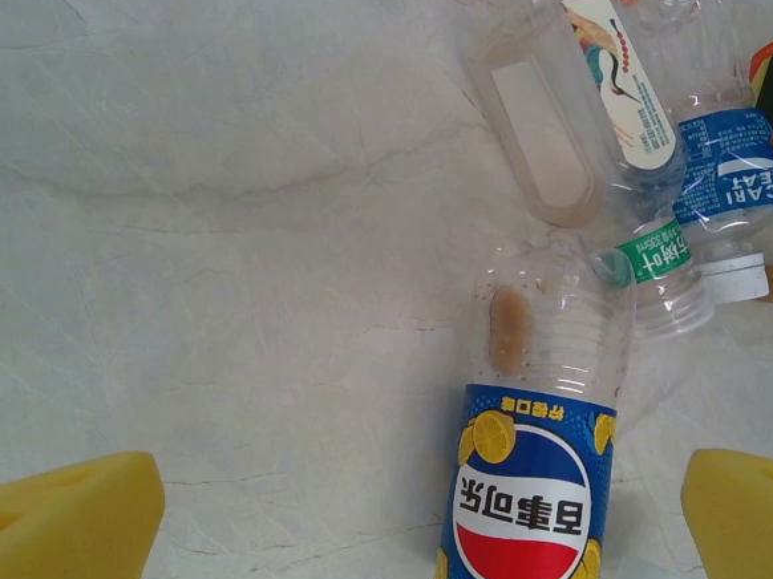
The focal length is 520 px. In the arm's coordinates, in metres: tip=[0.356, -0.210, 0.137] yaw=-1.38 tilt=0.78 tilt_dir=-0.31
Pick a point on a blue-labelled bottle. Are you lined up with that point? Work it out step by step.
Blue-labelled bottle: pixel (525, 494)
Spot straight below the gripper: (286, 435)
Offset right in the picture ≈ 0.066 m
Offset up in the picture ≈ -0.018 m
Picture right, in the arm's axes = (cos(yaw), sin(yaw)) = (cos(-1.38), sin(-1.38)) = (0.190, -0.982)
Picture up, in the arm's axes = (-sin(yaw), cos(yaw)) = (0.982, 0.190)
Move = offset right × picture right + offset up × picture up = 0.066 × (0.190, -0.982) + (-0.018) × (0.982, 0.190) = (-0.005, -0.068) m
New position = tip + move = (0.356, -0.210) + (-0.005, -0.068) = (0.351, -0.278) m
Distance to move = √((-0.005)² + (-0.068)²) = 0.068 m
Lined up (within 0.02 m)? 0.068 ≥ 0.02, so no
